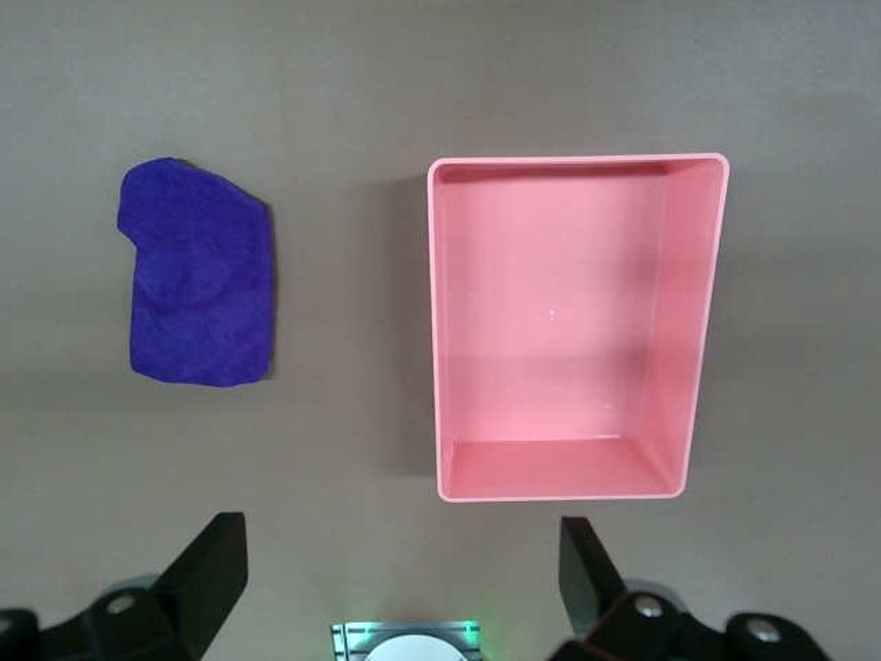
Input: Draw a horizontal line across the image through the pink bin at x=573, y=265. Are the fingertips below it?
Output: Yes.
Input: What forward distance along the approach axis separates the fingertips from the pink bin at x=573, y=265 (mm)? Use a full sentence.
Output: The remaining forward travel before the fingers are even with the pink bin at x=573, y=265 is 392 millimetres.
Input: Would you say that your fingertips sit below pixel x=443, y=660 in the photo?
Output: No.
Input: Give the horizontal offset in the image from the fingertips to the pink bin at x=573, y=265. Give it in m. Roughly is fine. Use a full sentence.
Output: The TCP must translate sideways to align with the pink bin at x=573, y=265, by 0.15 metres to the right.
